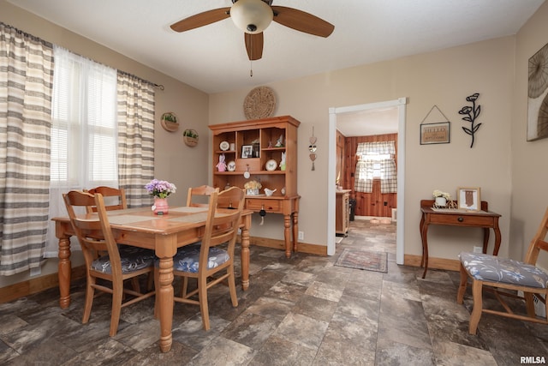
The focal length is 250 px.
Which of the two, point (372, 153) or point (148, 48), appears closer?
point (148, 48)

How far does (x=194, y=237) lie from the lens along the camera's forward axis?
1.67m

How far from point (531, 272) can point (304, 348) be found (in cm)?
153

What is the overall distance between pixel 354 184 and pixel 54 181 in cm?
657

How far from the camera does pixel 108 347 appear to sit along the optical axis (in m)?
1.50

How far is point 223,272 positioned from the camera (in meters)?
2.73

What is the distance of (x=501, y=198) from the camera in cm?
258

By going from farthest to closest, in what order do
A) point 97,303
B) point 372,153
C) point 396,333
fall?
point 372,153, point 97,303, point 396,333

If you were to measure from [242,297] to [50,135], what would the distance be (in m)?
2.30

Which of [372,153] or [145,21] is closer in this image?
[145,21]

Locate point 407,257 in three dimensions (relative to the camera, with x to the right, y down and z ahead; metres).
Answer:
(1.61, 0.90, 2.98)

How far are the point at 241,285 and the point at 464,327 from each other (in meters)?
1.78

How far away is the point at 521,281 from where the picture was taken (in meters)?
1.55

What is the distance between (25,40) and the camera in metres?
2.14

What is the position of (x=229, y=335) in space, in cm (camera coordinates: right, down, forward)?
(-30, 101, 163)

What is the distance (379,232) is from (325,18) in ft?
13.5

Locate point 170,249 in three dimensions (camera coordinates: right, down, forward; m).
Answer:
(-0.61, 0.39, 1.45)

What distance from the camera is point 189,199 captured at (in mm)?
2650

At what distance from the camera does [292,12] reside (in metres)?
1.62

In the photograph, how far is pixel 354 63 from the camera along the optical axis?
3.14m

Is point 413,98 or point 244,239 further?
point 413,98

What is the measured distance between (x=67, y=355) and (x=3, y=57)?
7.67 ft

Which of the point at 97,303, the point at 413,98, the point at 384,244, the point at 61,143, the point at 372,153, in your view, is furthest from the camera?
the point at 372,153
